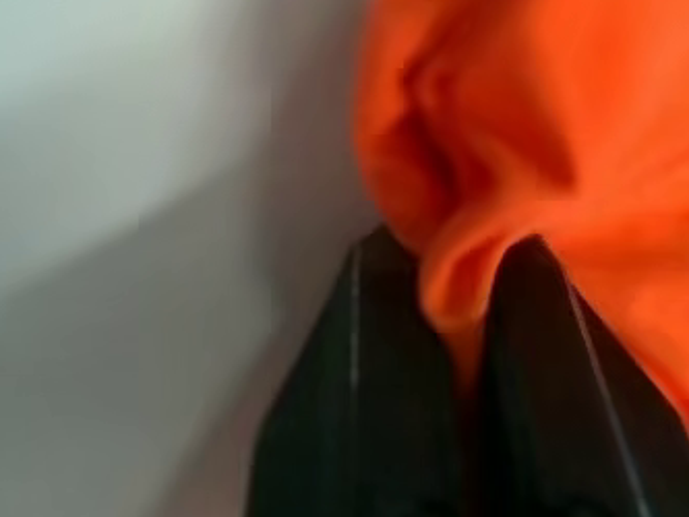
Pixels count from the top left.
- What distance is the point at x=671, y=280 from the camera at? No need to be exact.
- 0.10 meters
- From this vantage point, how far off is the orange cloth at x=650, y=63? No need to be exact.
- 0.08 meters
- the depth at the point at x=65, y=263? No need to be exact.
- 0.08 meters
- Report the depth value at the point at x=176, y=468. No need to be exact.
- 0.09 meters
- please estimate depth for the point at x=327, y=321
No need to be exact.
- 0.07 meters
